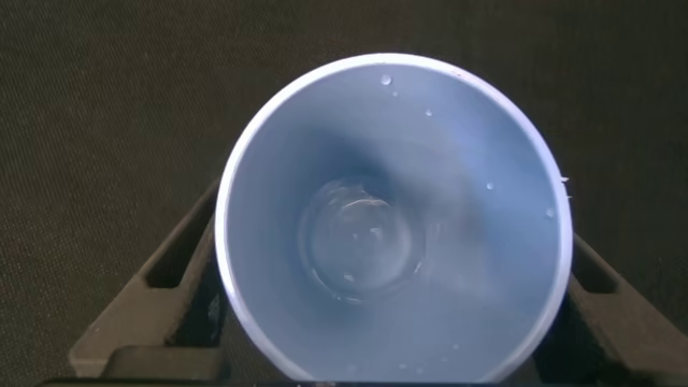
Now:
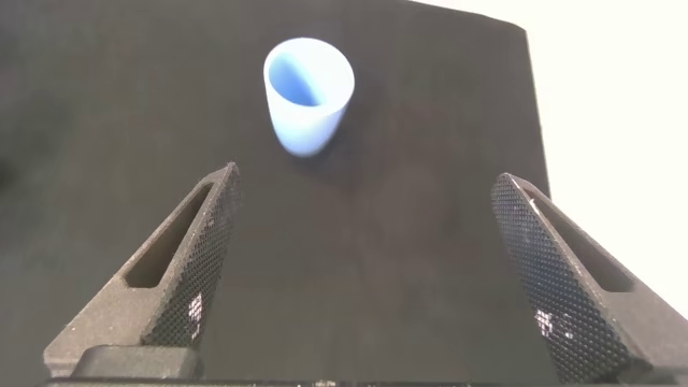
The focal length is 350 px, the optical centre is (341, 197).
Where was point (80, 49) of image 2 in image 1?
out of view
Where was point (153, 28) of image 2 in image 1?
out of view
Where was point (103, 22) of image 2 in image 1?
out of view
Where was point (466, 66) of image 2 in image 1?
out of view
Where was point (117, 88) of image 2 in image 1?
out of view
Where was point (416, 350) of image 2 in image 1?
out of view
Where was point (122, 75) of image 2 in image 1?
out of view
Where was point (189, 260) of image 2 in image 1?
on the gripper
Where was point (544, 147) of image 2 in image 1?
out of view
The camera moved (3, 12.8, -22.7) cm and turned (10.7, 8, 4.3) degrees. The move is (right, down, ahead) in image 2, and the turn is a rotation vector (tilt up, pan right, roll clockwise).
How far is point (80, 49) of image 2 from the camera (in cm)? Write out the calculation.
In image 1: out of view, so can't triangulate
Depth by eye ≈ 39.1 cm
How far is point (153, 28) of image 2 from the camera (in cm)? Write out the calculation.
In image 1: out of view, so can't triangulate
Depth by eye ≈ 41.8 cm
